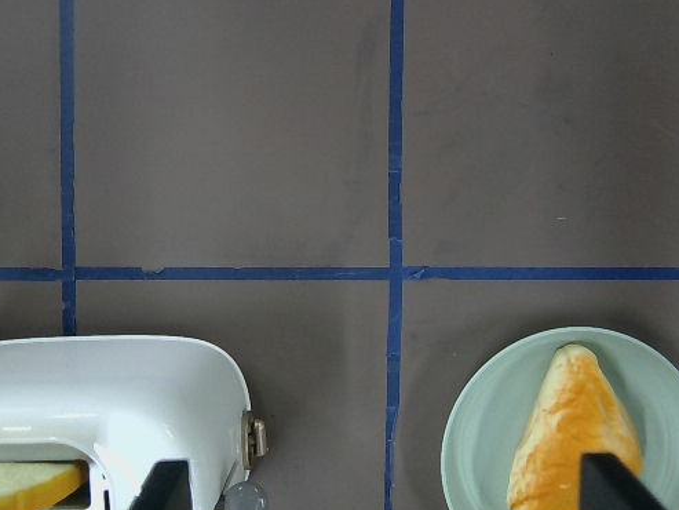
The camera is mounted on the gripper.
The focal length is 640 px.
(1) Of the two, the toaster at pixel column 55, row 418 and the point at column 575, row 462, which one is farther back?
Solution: the point at column 575, row 462
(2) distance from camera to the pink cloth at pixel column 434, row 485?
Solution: not in the image
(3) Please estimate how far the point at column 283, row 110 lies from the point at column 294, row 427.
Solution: approximately 0.240 meters
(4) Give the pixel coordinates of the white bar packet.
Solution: not in this picture
